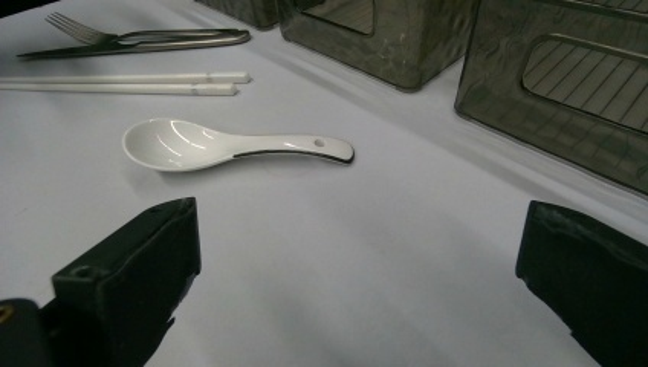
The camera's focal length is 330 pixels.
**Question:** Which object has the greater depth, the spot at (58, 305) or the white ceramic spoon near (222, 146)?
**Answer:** The white ceramic spoon near (222, 146).

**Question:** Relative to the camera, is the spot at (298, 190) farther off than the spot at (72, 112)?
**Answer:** No.

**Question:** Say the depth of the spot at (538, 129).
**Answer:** 18 cm.

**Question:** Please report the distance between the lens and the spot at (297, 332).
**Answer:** 13 cm.

